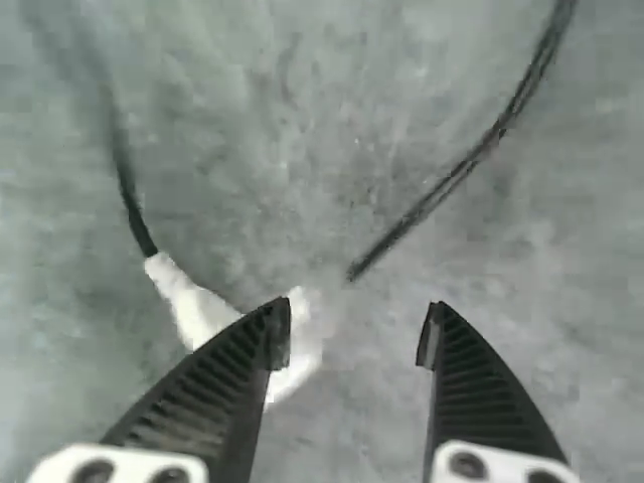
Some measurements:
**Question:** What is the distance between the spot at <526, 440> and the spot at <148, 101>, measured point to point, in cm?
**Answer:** Roughly 14.3 cm.

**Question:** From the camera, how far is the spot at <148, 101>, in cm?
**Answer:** Roughly 15.0 cm.

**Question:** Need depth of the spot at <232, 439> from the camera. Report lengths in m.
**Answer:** Roughly 0.085 m.

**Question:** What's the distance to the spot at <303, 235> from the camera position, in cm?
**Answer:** Roughly 16.0 cm.

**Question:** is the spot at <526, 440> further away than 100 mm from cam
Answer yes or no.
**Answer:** No.

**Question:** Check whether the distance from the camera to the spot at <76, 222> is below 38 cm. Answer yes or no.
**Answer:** Yes.

